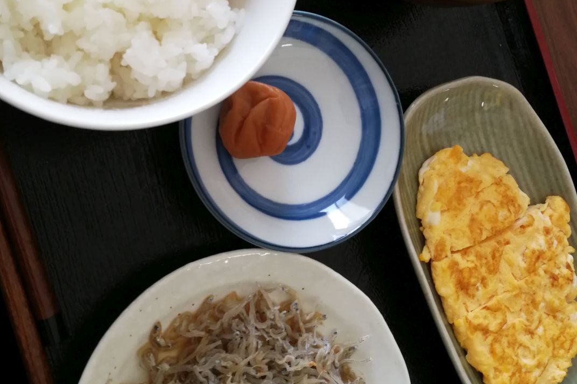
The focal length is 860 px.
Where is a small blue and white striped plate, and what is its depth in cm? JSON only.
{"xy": [316, 150], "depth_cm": 36.6}
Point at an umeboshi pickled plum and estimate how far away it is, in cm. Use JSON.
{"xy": [257, 121], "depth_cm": 33.6}
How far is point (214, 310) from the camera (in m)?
0.350
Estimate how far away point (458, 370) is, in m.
0.369
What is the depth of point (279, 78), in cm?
36.6
